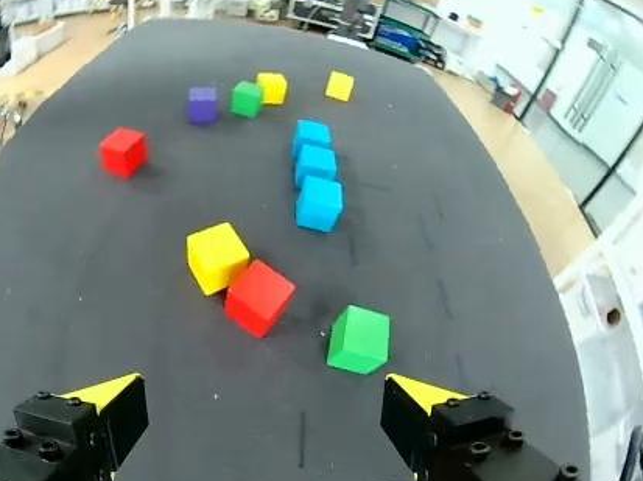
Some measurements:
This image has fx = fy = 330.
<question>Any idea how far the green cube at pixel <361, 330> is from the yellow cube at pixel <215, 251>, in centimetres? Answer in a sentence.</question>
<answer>The yellow cube at pixel <215, 251> lies at a distance from the green cube at pixel <361, 330> of about 10.1 cm.</answer>
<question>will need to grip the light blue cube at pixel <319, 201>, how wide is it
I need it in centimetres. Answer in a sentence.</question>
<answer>Side to side, the width of the light blue cube at pixel <319, 201> is about 3.4 cm.</answer>
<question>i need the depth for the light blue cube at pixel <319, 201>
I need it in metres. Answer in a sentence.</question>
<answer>The camera is separated from the light blue cube at pixel <319, 201> by 0.247 m.</answer>
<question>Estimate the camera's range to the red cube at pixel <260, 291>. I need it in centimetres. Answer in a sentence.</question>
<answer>From the lens, the red cube at pixel <260, 291> is about 19.1 cm away.</answer>
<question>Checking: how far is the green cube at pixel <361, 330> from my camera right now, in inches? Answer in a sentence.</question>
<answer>The green cube at pixel <361, 330> appears at a camera distance of 7.4 in.</answer>
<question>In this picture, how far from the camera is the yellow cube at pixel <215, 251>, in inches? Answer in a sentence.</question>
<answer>The yellow cube at pixel <215, 251> lies at roughly 7.9 in from the camera.</answer>
